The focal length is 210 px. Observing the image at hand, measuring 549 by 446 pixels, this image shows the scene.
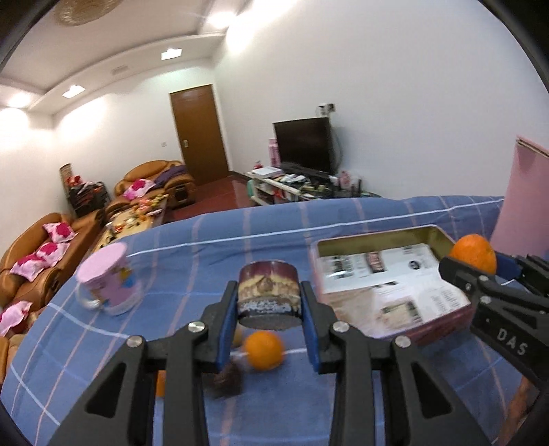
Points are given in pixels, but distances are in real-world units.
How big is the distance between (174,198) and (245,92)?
6.222 feet

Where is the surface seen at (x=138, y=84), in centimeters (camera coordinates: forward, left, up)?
(270.2, 251.5, 290.7)

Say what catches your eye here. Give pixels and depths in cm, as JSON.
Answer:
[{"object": "blue checked tabletop", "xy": [192, 247], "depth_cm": 34.6}, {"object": "small round can", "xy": [268, 295], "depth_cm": 9.4}]

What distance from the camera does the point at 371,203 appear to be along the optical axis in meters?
0.319

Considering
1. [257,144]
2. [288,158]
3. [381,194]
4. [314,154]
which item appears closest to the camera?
[381,194]

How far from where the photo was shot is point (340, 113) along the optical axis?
133.4 cm

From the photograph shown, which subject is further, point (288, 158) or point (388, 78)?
point (288, 158)

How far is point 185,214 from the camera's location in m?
2.825

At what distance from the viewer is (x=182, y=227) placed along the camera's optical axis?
0.365m

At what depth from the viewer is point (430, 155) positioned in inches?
33.66

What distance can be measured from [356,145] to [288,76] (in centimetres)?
105.6

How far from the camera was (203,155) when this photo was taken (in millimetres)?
3917

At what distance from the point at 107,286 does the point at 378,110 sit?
4.953ft

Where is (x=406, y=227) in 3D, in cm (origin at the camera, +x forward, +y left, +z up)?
(29.1, -22.6, 1.2)

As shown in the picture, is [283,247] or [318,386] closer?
[318,386]

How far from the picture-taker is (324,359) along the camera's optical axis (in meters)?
0.066

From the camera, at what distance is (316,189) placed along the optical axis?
146.3 cm

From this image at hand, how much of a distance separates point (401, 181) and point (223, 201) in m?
2.447
